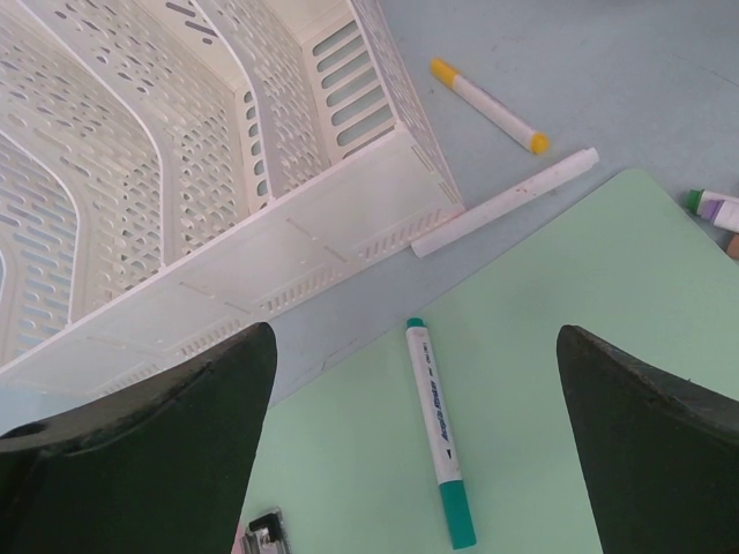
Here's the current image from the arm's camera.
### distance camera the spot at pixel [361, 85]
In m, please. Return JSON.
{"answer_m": 0.404}

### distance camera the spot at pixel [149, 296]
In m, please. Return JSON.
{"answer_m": 0.309}

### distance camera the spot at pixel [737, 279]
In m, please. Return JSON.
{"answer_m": 0.218}

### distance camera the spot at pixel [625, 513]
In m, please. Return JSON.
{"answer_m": 0.098}

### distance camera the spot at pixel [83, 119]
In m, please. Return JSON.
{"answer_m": 0.421}

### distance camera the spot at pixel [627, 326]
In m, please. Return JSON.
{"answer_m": 0.237}

